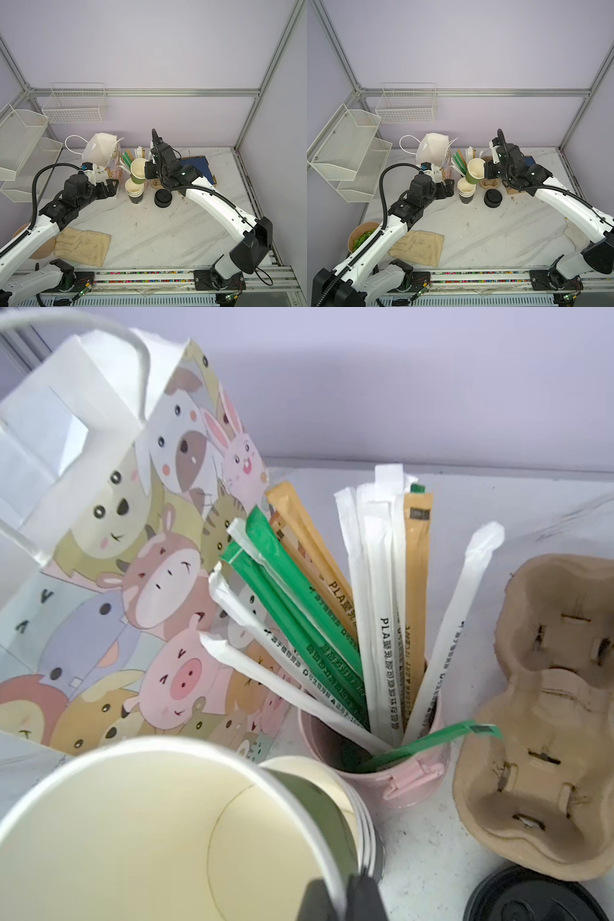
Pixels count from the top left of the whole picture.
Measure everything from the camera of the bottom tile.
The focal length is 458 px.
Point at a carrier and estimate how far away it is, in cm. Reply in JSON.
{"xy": [551, 698], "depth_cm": 32.0}
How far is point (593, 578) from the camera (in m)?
0.349
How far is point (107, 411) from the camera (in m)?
0.323
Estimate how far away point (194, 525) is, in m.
0.260
